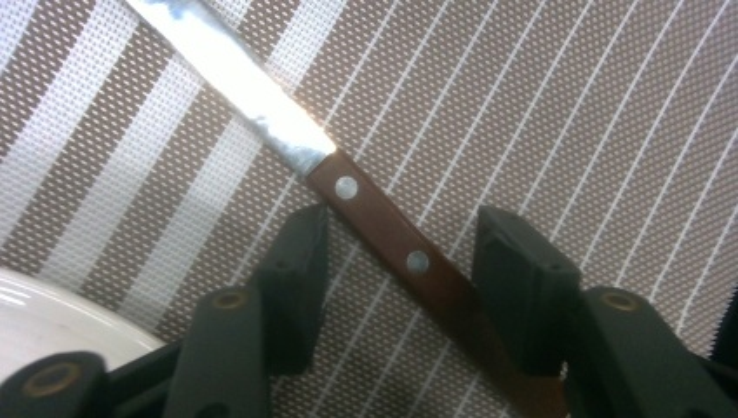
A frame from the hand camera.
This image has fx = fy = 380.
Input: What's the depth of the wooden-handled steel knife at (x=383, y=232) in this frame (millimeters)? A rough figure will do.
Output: 108
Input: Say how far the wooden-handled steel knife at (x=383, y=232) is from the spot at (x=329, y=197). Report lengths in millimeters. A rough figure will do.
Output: 18
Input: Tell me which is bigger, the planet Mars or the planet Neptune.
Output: Neptune is bigger than Mars.
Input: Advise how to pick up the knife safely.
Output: Grasp it by the handle and keep clear of the blade.
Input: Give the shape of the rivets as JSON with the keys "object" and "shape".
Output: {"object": "rivets", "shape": "round"}
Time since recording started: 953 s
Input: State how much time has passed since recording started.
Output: It has been 953 s since recording started.
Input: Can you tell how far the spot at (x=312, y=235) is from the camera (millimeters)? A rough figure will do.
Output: 80
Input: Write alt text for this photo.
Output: A gripper's dark fingers reach toward an object lying on a striped, woven-looking surface, with the edge of a white rounded dish nearby.
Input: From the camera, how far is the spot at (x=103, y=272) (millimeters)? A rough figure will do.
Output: 105
